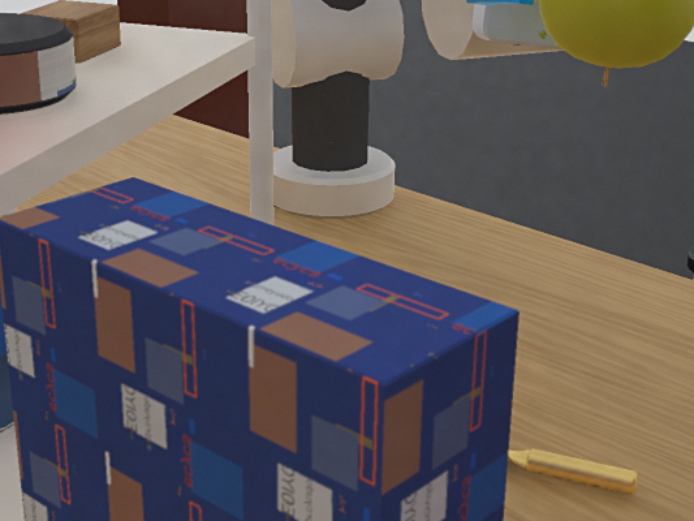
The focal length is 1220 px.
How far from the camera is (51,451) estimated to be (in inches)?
17.03

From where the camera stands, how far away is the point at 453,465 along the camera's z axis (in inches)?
13.70

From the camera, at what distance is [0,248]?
41.6 centimetres

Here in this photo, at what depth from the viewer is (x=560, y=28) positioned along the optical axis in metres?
0.61

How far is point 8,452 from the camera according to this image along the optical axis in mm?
641

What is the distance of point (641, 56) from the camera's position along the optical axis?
1.986ft

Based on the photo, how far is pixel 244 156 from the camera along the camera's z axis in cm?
116.5

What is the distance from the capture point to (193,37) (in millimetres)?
770
